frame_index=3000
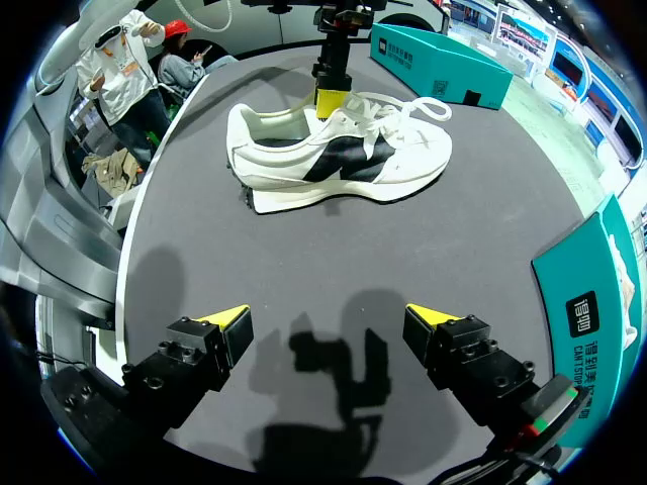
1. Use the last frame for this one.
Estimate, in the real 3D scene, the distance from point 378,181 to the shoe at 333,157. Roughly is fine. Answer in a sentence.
The Euclidean distance from point 378,181 to the shoe at 333,157 measures 7 centimetres.
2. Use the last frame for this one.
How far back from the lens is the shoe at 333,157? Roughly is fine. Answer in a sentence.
The camera depth at the shoe at 333,157 is 20 centimetres.
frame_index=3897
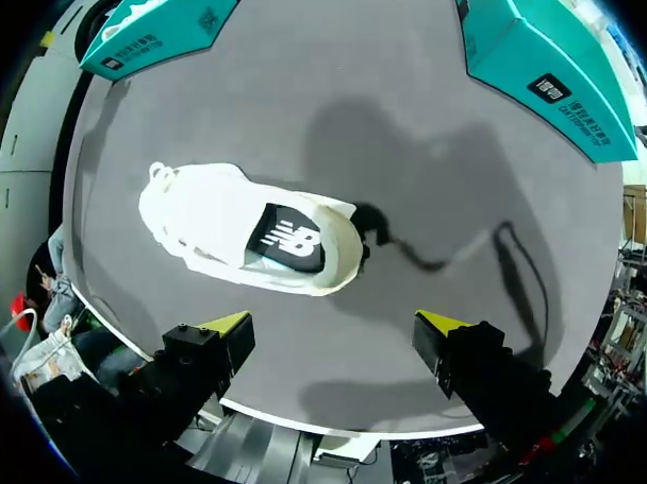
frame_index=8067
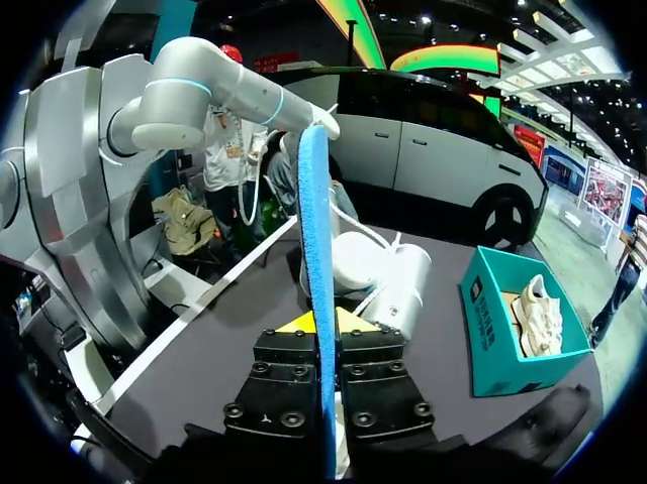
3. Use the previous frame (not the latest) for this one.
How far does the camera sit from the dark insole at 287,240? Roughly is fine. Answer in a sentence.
The distance from the camera to the dark insole at 287,240 is 22 centimetres.
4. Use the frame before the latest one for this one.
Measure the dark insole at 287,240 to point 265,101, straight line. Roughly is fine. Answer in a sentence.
The distance of the dark insole at 287,240 from point 265,101 is about 18 centimetres.
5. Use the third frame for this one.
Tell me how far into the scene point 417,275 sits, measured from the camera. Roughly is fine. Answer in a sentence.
Point 417,275 sits 35 centimetres from the camera.
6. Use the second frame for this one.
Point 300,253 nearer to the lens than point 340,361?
Yes
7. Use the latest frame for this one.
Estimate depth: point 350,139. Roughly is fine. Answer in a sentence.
The range from the camera to point 350,139 is 233 centimetres.
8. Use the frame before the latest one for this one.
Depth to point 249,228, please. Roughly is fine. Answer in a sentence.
The range from the camera to point 249,228 is 17 centimetres.
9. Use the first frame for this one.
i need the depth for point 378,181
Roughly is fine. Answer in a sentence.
The distance from the camera to point 378,181 is 24 centimetres.
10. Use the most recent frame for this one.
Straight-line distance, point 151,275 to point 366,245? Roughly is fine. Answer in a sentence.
Point 366,245 lies at a distance from point 151,275 of about 104 centimetres.
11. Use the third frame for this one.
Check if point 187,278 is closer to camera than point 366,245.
No
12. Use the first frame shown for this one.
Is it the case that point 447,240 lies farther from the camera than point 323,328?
Yes
